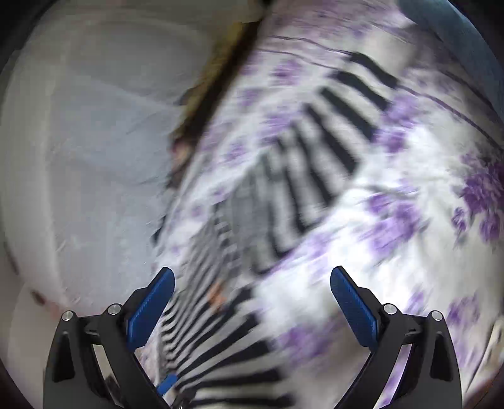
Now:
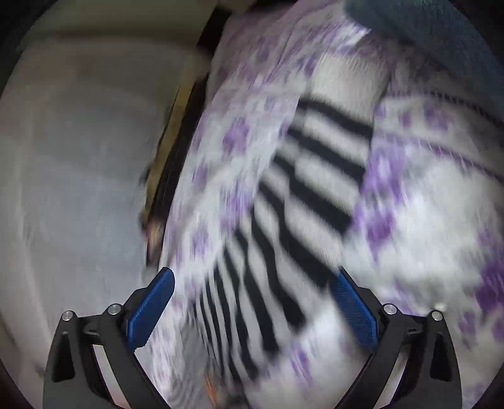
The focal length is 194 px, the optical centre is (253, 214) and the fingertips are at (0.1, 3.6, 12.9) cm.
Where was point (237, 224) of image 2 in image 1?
[276, 137]
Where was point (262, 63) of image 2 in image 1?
[319, 18]
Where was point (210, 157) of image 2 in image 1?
[259, 84]
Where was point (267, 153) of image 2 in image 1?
[315, 85]
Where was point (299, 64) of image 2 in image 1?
[351, 29]
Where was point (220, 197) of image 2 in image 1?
[264, 115]
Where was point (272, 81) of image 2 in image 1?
[325, 37]
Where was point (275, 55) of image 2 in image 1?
[332, 15]
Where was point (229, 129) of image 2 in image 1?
[281, 65]
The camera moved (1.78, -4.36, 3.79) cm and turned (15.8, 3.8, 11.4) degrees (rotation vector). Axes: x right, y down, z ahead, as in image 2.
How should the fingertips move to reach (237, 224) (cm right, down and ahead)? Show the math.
Same point in image 1: (276, 137)
Lens distortion: too large to triangulate
Estimated depth ≈ 20.6 cm
Right of the camera = (x − centre x) × depth ÷ focal length = (237 − 253) × 20.6 ÷ 194 = -1.7 cm
Down from the camera = (y − centre y) × depth ÷ focal length = (224 − 214) × 20.6 ÷ 194 = 1.1 cm
From the fingertips = (right, down, depth) − fingertips = (-1.7, 1.1, 20.6) − (0.1, 3.6, 12.9) = (-1.8, -2.5, 7.7) cm
Between the fingers? no
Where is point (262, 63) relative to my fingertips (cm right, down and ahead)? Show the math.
Same point in image 1: (319, 18)
Lens distortion: too large to triangulate
Estimated depth ≈ 19.0 cm
Right of the camera ≈ 1.1 cm
Down from the camera ≈ -19.1 cm
From the fingertips = (right, down, depth) − fingertips = (1.1, -19.1, 19.0) − (0.1, 3.6, 12.9) = (1.0, -22.7, 6.1) cm
Between the fingers? no
